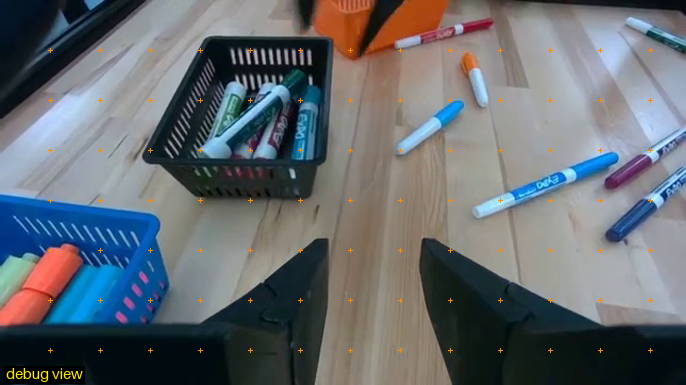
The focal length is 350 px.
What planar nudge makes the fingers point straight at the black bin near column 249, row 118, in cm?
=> left 8.2 cm, up 2.2 cm
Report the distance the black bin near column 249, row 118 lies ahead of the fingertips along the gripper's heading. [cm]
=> 16.6 cm
